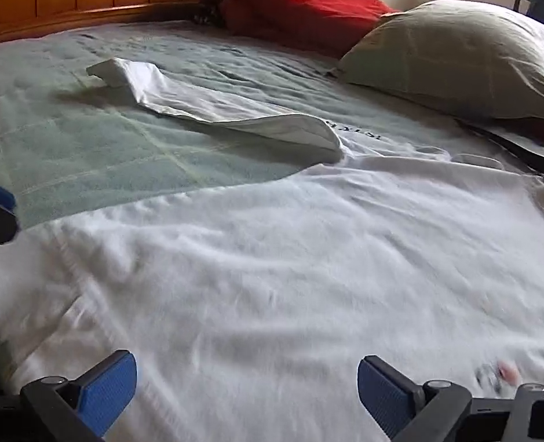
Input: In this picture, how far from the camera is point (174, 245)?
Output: 26.1 centimeters.
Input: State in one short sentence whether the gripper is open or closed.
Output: The gripper is open.
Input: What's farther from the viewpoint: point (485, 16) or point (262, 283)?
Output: Point (485, 16).
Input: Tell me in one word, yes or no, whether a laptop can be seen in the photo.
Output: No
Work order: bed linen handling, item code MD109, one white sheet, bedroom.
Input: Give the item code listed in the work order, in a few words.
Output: MD109
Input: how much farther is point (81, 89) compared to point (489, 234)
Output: 21.3 centimeters.
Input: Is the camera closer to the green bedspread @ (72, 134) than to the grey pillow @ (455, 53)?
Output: Yes.
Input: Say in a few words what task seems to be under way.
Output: Spreading or folding white cloth
